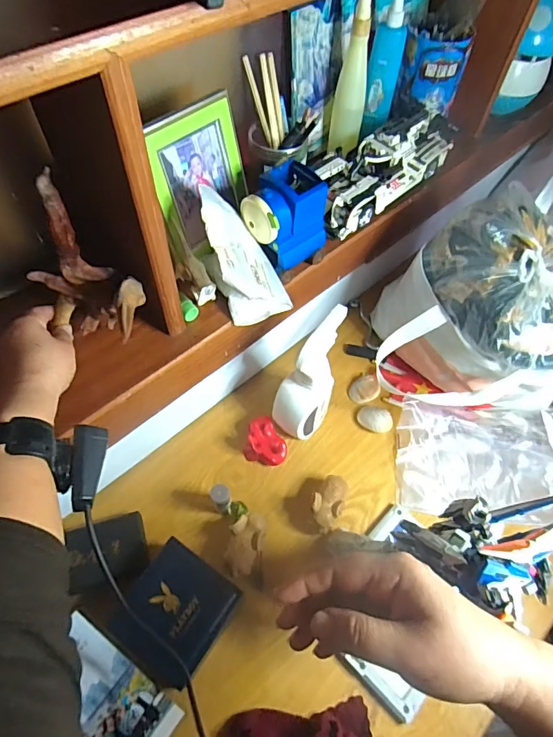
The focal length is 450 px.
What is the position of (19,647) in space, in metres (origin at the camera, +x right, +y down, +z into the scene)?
(-0.143, 0.156, 0.252)

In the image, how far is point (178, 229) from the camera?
0.529 meters

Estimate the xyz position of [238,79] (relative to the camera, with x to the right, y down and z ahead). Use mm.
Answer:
(-48, -362, 564)

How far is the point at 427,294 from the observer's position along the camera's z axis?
0.593 m

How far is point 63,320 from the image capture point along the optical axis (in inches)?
19.11

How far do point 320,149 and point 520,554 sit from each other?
24.18 inches

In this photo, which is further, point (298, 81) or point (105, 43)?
point (298, 81)

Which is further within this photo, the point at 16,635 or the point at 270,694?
the point at 270,694

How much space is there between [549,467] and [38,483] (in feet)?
2.249

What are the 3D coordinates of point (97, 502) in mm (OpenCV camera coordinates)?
(-251, 189, 634)

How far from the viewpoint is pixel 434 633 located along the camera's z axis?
0.774ft

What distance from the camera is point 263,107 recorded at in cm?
58.2

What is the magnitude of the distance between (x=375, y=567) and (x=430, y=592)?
0.032 metres

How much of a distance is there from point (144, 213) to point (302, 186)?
230 mm

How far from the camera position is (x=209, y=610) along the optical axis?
20.25 inches

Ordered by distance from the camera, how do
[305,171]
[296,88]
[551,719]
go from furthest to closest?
[296,88] → [305,171] → [551,719]

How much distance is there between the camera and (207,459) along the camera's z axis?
68.3 cm

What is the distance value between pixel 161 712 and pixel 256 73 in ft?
2.480

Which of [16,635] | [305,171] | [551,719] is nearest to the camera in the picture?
[551,719]

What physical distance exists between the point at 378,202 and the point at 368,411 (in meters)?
0.309

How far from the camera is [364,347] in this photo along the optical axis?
78.6 cm

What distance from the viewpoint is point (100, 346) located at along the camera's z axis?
51.0 centimetres

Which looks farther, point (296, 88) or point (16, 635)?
point (296, 88)
